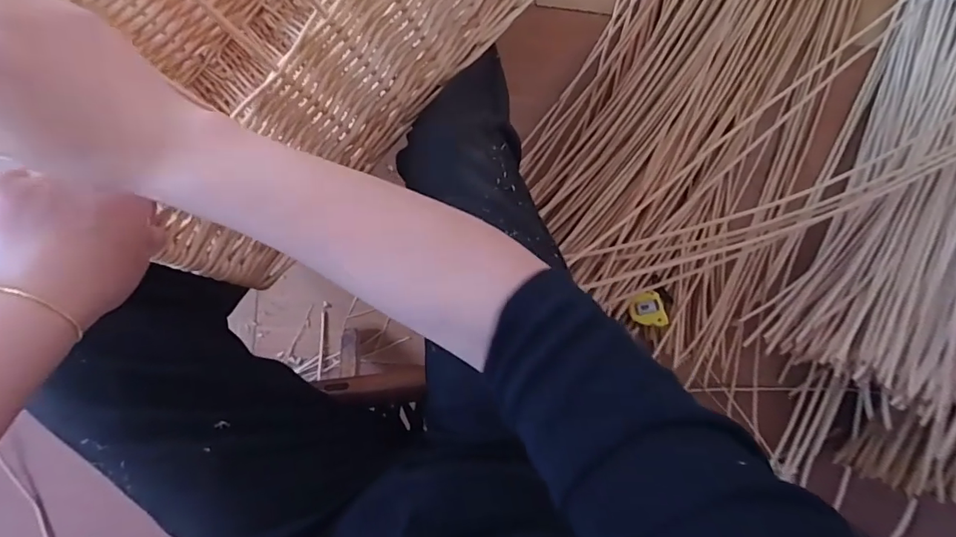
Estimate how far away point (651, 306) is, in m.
0.752
